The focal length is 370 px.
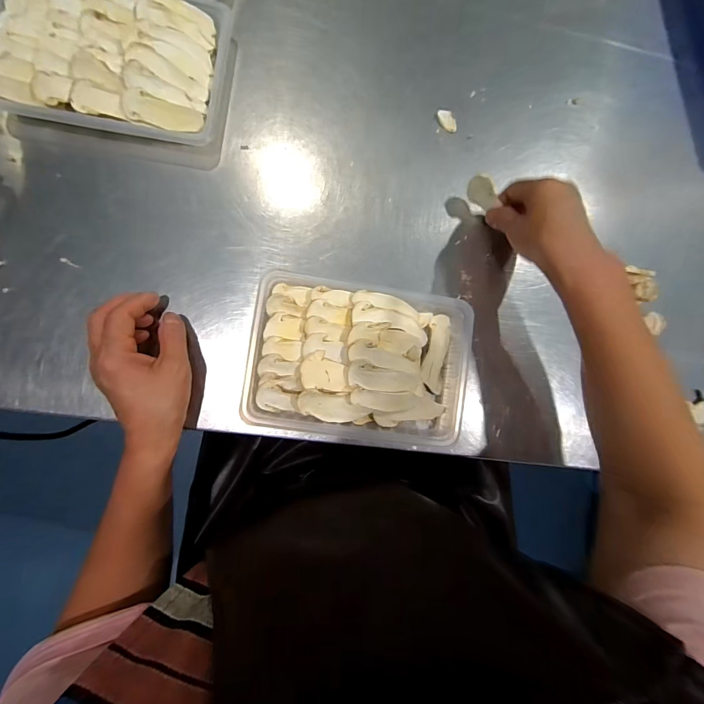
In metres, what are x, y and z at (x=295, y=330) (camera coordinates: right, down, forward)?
(-0.053, -0.020, 0.339)

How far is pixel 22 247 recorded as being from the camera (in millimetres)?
337

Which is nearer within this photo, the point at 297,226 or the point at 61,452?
the point at 297,226

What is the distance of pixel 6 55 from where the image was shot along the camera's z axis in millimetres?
320

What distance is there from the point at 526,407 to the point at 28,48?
58.2cm

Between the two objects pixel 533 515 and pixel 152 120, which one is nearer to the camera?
pixel 152 120

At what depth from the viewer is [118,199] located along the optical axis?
0.35 metres

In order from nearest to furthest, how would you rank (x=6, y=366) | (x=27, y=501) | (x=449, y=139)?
(x=6, y=366) → (x=449, y=139) → (x=27, y=501)

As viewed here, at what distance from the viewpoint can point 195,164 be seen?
0.36m

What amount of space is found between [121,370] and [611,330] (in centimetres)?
38.7

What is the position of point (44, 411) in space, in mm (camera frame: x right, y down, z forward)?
(-277, 54, 329)

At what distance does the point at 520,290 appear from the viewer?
0.39 m

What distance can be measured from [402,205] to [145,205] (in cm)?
25.6

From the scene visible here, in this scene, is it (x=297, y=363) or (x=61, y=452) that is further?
(x=61, y=452)

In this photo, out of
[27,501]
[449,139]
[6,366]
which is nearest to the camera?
[6,366]

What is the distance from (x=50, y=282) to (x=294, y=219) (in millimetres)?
234

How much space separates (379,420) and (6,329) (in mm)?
351

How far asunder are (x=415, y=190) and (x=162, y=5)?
0.29 m

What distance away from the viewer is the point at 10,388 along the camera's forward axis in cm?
32.6

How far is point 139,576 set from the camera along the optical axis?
311mm

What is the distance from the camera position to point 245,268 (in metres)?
0.37

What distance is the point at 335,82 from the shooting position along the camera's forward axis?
1.273 feet

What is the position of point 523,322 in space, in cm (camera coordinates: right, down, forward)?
(18.6, -3.2, 39.6)
